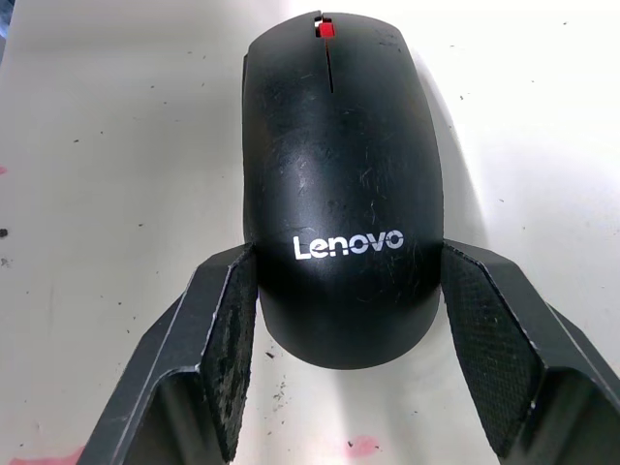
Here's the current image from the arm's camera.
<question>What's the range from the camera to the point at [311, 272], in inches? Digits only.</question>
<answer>3.4</answer>
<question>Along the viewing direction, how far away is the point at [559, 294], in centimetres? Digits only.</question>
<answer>12.6</answer>
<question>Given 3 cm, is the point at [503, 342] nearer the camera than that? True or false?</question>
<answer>False</answer>
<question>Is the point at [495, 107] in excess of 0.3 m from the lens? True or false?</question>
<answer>False</answer>
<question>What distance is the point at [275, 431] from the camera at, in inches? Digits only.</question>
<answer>4.4</answer>
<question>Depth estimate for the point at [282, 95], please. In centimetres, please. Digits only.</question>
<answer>10.5</answer>
